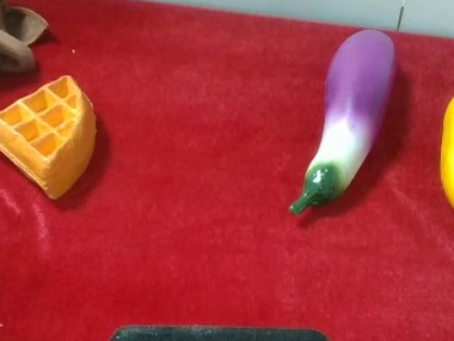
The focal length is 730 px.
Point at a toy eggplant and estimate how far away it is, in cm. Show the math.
Location: (361, 69)
Edges: (325, 119), (376, 133)
Apparent span = √((376 - 325)² + (133 - 119)²) = 53 px
True span ≈ 3.7 cm
Distance from the camera = focal length × true span / apparent span = 730 × 3.7 / 53 = 51.0 cm
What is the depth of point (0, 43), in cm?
58.7
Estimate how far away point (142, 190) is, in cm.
52.5
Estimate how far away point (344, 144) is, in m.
0.509
